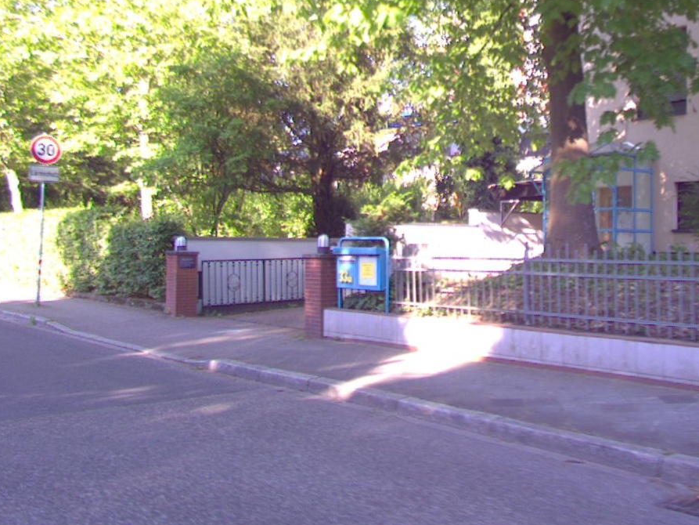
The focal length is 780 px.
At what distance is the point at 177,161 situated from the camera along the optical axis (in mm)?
16322

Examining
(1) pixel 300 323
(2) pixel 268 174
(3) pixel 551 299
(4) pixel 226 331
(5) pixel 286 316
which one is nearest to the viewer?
(3) pixel 551 299

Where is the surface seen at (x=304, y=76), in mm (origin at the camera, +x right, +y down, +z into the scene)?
(-984, -4110, 18013)

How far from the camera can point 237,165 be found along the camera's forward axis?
1678 cm

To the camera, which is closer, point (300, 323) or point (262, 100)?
point (300, 323)

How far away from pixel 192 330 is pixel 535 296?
6229 millimetres

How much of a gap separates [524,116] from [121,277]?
30.2 ft

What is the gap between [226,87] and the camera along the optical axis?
1642 centimetres

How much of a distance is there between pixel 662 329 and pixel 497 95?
7120mm

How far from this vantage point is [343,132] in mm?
18357

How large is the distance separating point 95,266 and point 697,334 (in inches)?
583

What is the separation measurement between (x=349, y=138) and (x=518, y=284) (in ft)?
38.5

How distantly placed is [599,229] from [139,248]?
30.7 ft

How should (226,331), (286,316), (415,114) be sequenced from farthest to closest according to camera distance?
1. (415,114)
2. (286,316)
3. (226,331)

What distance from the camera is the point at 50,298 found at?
63.9 ft

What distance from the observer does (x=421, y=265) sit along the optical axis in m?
11.8

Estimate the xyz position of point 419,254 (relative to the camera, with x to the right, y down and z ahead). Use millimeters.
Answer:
(900, -102, 10095)

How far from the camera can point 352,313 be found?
11047 mm

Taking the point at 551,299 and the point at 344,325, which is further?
the point at 344,325

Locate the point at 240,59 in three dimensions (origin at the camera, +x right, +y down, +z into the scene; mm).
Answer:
(-2152, -4006, 16264)

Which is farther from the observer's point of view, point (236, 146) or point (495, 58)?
point (236, 146)

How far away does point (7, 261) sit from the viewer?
23.3 meters

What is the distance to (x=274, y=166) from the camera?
17.8 m
